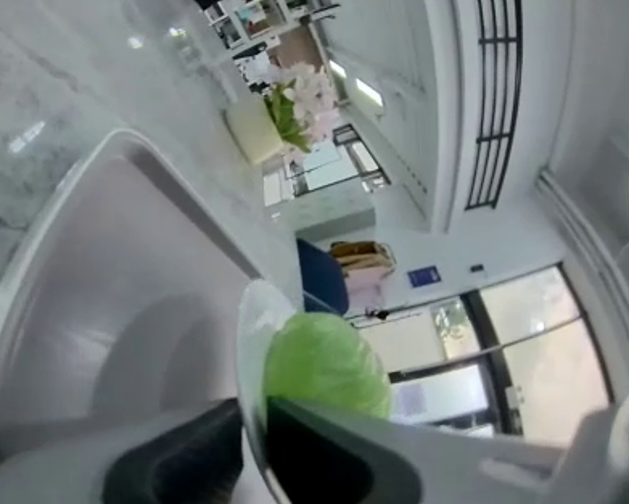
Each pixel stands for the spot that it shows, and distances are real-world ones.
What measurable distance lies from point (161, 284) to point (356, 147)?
6.838m

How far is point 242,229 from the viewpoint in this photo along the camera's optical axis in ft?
1.078

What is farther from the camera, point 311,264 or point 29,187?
point 311,264

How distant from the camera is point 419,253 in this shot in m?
4.081

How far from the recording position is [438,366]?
330.0 cm

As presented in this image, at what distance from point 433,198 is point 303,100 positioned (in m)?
3.852

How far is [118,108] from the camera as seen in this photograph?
14.2cm

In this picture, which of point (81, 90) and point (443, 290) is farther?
point (443, 290)

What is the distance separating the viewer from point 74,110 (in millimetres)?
99

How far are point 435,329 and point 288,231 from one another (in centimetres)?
373.0

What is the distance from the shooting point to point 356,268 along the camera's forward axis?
11.488 ft

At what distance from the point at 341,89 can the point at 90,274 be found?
7953 mm

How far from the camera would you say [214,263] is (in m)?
0.198

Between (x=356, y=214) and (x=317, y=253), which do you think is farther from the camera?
(x=356, y=214)

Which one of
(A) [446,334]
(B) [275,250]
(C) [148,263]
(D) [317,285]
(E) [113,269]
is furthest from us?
(A) [446,334]

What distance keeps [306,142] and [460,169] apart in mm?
3485

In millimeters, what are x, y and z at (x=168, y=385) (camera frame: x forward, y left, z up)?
(110, 82, -78)

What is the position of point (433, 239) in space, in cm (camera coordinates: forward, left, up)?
(417.6, -203.1, 23.8)

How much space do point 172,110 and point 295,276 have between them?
423 mm

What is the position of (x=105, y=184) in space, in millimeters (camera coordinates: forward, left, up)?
(104, 115, 43)

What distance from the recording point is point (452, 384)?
3.124 meters

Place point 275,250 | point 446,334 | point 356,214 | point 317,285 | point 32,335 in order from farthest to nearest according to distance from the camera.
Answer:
point 356,214 → point 446,334 → point 317,285 → point 275,250 → point 32,335

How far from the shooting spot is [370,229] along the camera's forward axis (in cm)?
458.4
